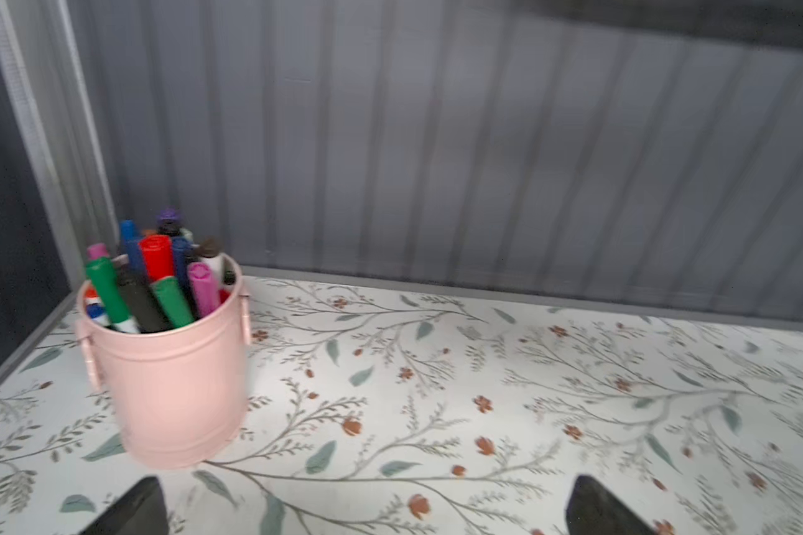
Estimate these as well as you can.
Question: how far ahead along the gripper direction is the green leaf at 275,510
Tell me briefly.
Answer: 11.5 centimeters ahead.

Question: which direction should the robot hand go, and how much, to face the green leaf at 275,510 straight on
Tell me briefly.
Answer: Go 5.9 centimeters left and 17.6 centimeters down.

